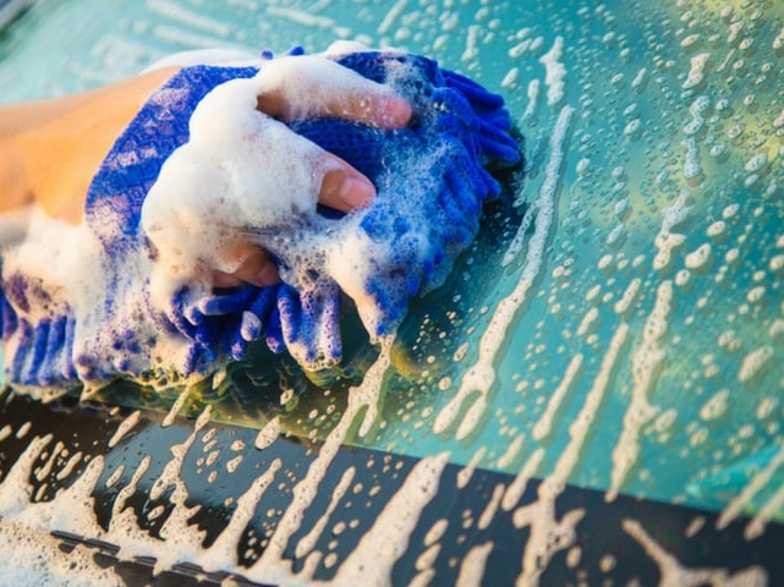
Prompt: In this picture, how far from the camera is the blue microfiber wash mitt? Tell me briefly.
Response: Roughly 22.1 inches from the viewpoint.

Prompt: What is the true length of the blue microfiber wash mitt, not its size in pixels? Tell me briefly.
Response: About 8.7 inches, I think.

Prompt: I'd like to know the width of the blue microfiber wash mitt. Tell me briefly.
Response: About 5.1 inches.

